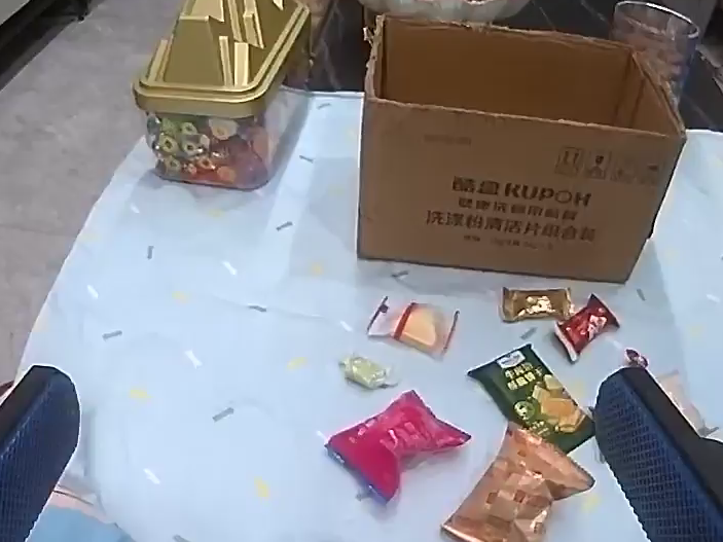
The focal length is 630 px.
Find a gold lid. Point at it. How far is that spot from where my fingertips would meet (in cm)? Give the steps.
Where the fingertips would meet: at (336, 356), depth ≈ 13.1 cm
Gold lid: at (239, 29), depth ≈ 55.1 cm
Forward = object depth - fingertip depth = 55.1 - 13.1 = 42.0 cm
Right of the fingertips ≈ -8.8 cm
Down from the fingertips ≈ -18.1 cm
Total distance = sqrt(forward^2 + right^2 + down^2) = sqrt(42.0^2 + (-8.8)^2 + (-18.1)^2) = 46.6 cm
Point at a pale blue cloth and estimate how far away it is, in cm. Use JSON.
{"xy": [199, 317], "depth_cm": 47.1}
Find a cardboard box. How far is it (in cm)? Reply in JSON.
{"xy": [507, 149], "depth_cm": 42.7}
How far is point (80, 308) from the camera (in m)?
0.47
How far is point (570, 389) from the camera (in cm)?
42.1
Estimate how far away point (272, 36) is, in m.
0.59
